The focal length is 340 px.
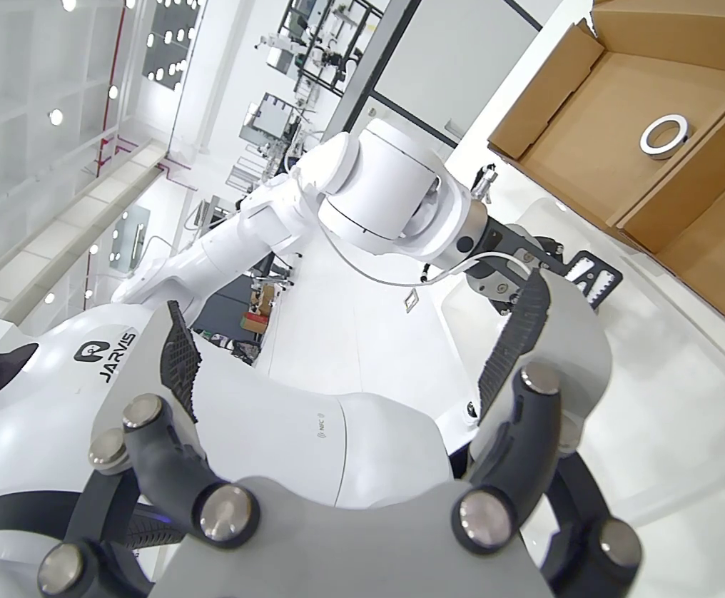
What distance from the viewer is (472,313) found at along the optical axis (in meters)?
0.574

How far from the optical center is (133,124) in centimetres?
570.2

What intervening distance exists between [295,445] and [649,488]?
1.266ft

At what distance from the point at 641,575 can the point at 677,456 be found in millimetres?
105

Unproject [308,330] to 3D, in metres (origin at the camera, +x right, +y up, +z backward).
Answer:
(-0.700, -0.385, -4.106)

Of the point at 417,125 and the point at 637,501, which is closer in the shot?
the point at 637,501

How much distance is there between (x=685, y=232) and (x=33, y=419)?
680 mm

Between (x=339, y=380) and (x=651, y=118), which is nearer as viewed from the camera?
(x=651, y=118)

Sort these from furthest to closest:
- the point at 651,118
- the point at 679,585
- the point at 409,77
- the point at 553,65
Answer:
the point at 409,77 → the point at 553,65 → the point at 651,118 → the point at 679,585

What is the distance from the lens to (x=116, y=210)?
5.278 meters

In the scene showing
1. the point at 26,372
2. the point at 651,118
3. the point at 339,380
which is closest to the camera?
the point at 26,372

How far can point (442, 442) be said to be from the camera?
0.592 metres

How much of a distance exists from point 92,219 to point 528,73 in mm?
6213

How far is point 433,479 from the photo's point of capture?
51.9 cm

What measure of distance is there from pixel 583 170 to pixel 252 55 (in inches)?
246.22

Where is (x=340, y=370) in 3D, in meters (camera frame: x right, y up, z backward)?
(-0.243, -0.642, -3.080)

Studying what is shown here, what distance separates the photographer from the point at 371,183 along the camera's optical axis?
0.886 ft

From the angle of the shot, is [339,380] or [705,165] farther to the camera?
[339,380]

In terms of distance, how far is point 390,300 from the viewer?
2649 millimetres

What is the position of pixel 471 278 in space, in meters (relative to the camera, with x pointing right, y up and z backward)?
(0.105, 0.020, -0.346)

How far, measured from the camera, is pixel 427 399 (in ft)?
6.168

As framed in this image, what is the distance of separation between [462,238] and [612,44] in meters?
0.466

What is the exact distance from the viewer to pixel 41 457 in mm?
311
